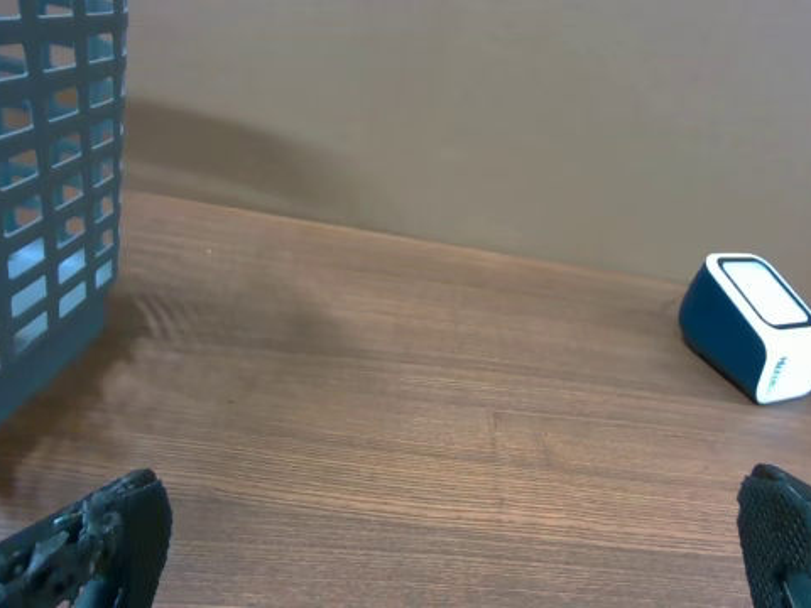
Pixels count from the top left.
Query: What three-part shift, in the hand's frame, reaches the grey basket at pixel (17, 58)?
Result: left: 7.8 in, up: 2.5 in, forward: 7.8 in
